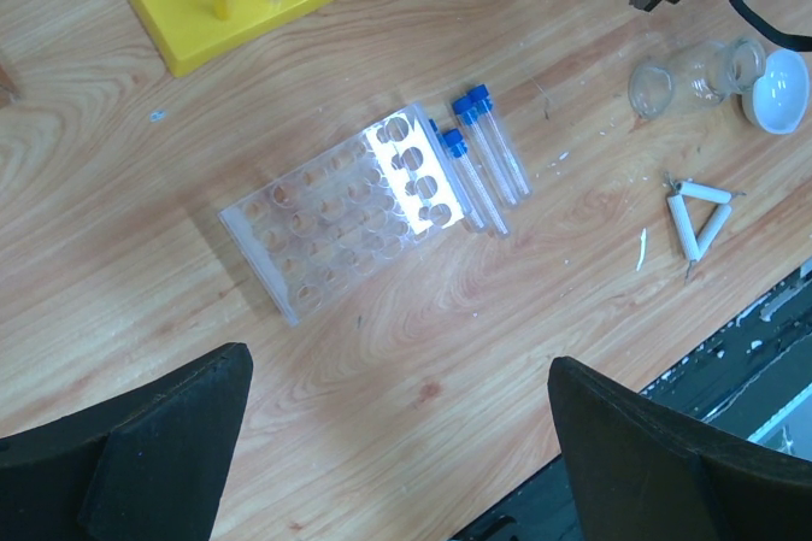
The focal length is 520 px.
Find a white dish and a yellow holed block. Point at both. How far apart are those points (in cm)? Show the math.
White dish: at (775, 103), depth ≈ 41.8 cm
Yellow holed block: at (196, 29), depth ≈ 27.8 cm
Gap in the image plane ≈ 41.5 cm
Depth gap = 41.8 - 27.8 = 14.0 cm
Distance = sqrt(gap in the image plane^2 + depth gap^2) = sqrt(41.5^2 + 14.0^2) = 43.8 cm
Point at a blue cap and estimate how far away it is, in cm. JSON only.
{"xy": [463, 105], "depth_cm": 34.1}
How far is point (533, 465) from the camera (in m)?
0.42
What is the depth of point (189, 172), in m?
0.30
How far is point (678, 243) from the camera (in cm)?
43.1
